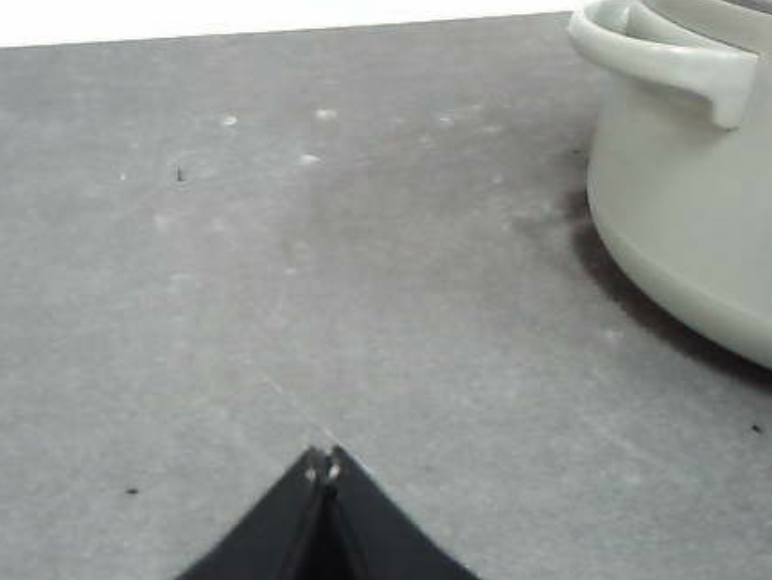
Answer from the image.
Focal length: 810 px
gripper tip distance to the pot at 735,182: 20.8 cm
